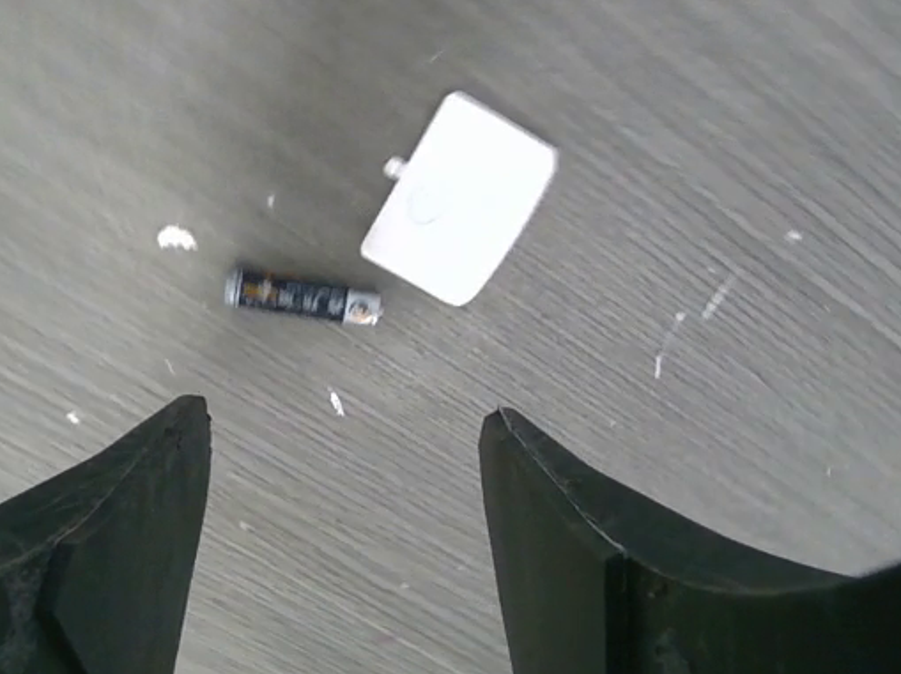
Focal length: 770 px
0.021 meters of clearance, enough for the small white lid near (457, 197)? no
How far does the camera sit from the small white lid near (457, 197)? 203 millimeters
